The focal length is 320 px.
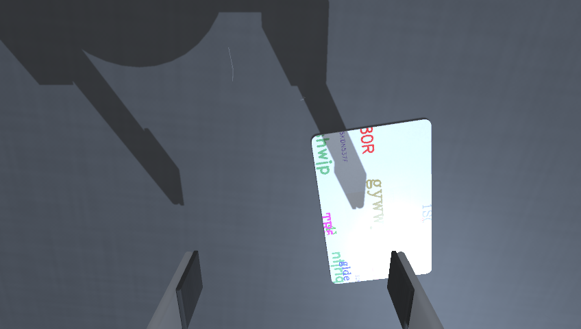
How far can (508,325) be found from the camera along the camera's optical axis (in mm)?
187

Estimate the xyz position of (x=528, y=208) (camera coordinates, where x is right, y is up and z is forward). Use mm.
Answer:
(118, -22, 159)

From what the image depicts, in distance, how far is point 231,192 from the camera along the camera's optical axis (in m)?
0.159

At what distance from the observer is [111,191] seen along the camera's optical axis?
160mm

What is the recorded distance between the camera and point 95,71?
139 mm

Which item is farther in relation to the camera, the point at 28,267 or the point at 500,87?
the point at 28,267

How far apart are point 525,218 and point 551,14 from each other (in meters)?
0.094

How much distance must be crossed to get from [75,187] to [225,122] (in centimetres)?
8.4

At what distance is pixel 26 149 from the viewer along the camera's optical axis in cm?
15.2

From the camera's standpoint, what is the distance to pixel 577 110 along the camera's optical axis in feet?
0.461

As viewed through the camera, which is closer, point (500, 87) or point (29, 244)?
point (500, 87)

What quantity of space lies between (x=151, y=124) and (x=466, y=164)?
5.81 inches

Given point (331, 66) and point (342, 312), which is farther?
point (342, 312)

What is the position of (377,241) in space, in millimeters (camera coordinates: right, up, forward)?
(45, -40, 167)

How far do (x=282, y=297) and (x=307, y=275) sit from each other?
0.021m

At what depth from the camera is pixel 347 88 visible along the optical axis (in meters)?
0.139

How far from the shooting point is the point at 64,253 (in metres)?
0.174
